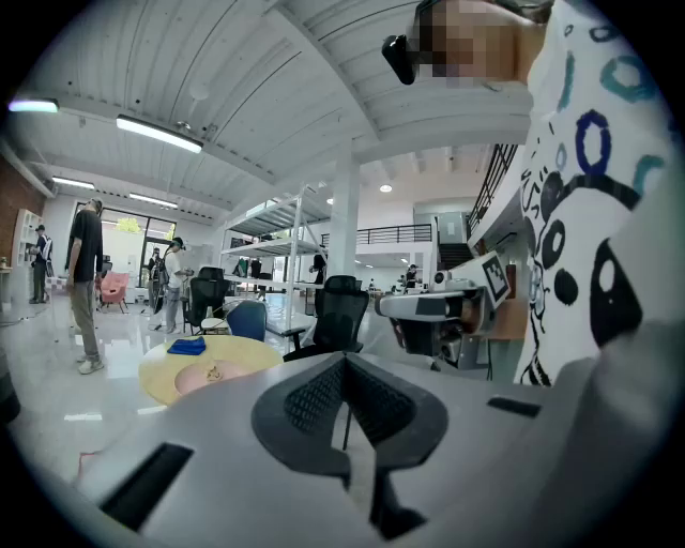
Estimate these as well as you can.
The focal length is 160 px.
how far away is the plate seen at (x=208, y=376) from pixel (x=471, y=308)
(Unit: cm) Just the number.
73.2
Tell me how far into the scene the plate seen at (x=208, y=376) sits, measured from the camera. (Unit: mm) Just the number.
405
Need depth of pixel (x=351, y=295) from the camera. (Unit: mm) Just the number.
1422
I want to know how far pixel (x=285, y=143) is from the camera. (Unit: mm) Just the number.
1881
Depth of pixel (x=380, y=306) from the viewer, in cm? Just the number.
16.7
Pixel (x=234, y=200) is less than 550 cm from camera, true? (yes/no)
yes
